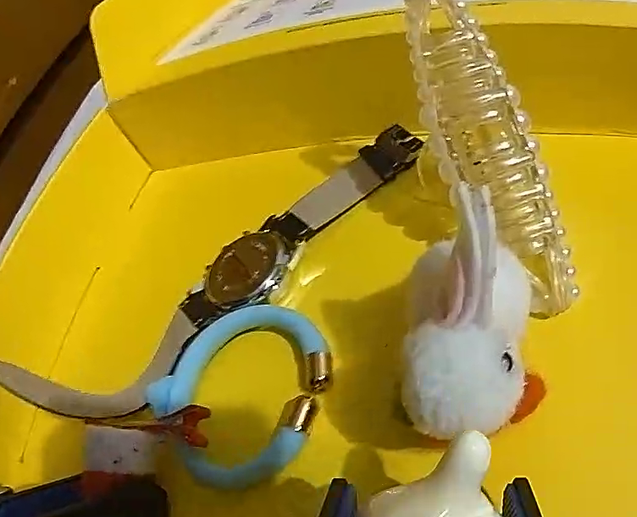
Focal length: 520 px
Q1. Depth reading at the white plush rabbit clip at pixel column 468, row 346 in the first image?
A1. 10.5cm.

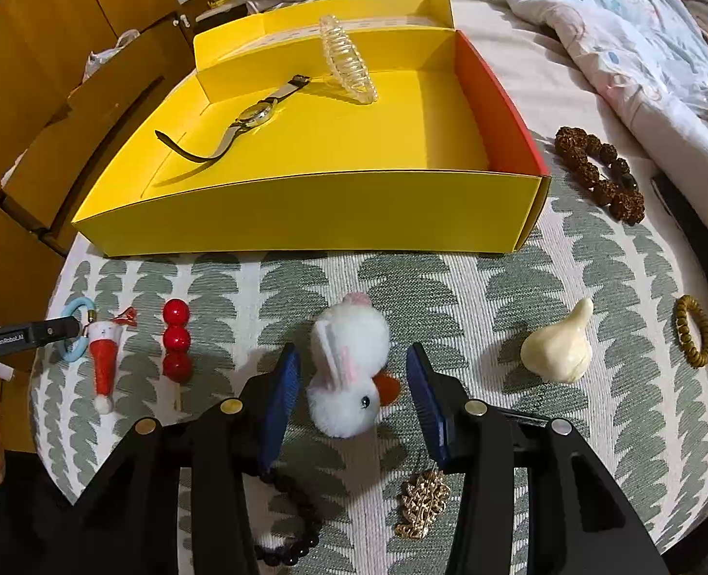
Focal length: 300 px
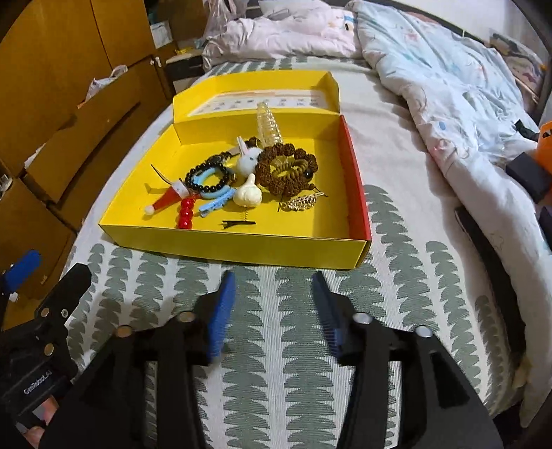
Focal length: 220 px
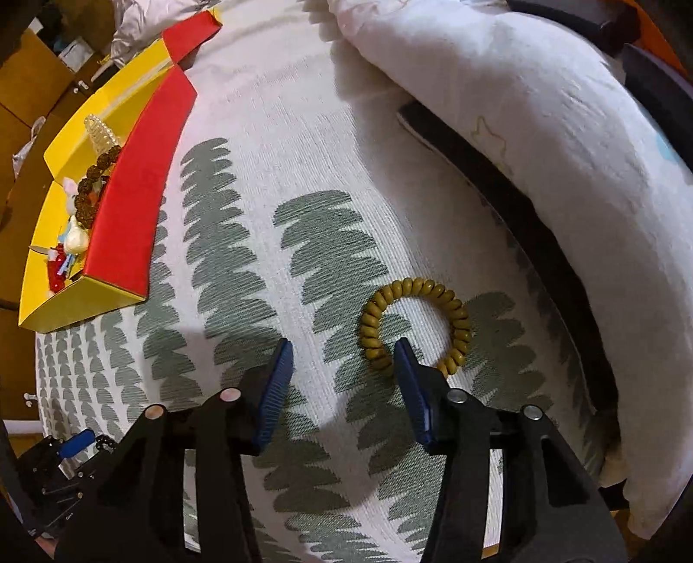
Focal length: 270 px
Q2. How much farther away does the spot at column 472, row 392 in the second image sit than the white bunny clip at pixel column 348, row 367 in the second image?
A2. 3.0cm.

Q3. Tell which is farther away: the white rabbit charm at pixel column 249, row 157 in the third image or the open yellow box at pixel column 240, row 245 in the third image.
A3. The white rabbit charm.

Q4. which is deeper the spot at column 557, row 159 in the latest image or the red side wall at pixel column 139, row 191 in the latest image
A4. The red side wall at pixel column 139, row 191 in the latest image.

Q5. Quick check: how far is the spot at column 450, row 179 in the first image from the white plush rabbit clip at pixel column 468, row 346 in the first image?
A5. 7.3cm.

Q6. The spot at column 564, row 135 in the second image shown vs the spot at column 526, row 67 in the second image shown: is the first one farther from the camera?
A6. No.

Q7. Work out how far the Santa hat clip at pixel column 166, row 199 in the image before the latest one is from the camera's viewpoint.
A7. 28.2cm.

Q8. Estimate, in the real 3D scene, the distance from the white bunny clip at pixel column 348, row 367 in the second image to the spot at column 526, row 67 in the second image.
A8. 39.1cm.

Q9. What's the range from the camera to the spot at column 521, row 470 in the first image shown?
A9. 12.4cm.

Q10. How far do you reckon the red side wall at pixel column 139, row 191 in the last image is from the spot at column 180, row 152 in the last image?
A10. 6.5cm.

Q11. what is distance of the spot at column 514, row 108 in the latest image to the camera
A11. 7.5cm.

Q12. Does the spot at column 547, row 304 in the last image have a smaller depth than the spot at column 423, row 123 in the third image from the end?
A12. Yes.

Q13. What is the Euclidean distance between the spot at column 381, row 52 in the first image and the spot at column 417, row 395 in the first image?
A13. 14.9cm.

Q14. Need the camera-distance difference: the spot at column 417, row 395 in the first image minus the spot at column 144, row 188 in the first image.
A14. -19.0cm.

